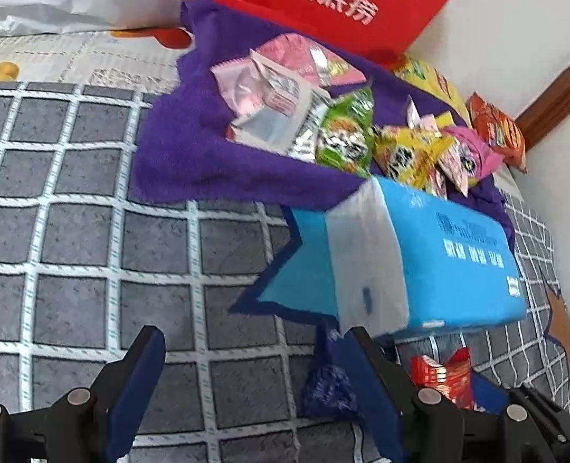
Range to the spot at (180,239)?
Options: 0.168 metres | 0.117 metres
0.168 metres
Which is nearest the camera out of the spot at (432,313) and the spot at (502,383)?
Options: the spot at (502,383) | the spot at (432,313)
the spot at (432,313)
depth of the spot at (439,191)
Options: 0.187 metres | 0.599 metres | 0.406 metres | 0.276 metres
0.276 metres
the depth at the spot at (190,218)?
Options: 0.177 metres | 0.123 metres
0.177 metres
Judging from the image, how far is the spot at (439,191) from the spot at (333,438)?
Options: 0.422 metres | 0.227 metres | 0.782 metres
0.227 metres
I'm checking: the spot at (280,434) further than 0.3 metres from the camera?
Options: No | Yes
No
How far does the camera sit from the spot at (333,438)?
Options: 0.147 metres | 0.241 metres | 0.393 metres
0.147 metres
